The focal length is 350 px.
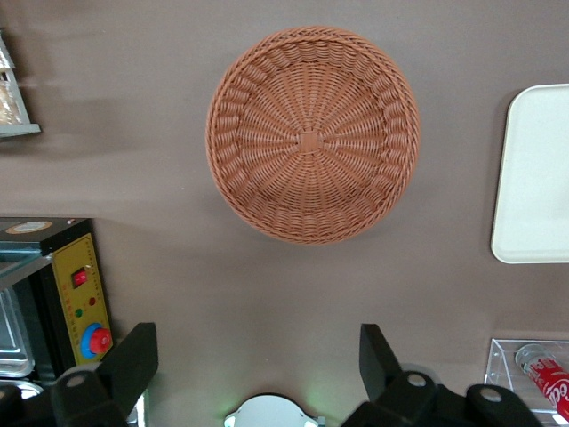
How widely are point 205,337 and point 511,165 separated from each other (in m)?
0.592

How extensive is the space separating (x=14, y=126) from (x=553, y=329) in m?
0.928

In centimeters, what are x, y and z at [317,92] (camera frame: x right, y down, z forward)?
(4.4, -17.8, 49.0)

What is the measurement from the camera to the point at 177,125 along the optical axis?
536mm

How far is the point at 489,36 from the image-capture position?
0.461m

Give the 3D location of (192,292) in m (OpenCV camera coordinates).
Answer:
(-0.171, 0.134, 0.625)

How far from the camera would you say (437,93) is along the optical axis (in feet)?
1.601

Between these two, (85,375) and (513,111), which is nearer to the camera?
(85,375)

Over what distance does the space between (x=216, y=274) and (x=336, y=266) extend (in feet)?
0.690

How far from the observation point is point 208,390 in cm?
69.1

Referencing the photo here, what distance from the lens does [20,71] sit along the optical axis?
0.532 metres

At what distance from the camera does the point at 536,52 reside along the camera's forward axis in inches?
18.20

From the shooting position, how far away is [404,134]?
0.464 metres

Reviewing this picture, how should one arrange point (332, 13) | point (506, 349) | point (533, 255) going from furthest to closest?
point (506, 349) > point (533, 255) > point (332, 13)

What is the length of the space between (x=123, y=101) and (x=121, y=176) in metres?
0.119

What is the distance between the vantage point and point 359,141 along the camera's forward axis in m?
0.505

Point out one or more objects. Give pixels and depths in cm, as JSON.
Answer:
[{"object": "black control box", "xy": [76, 293], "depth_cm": 55.6}, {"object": "tray", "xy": [537, 177], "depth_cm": 50.9}]

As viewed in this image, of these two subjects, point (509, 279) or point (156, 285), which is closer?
point (509, 279)
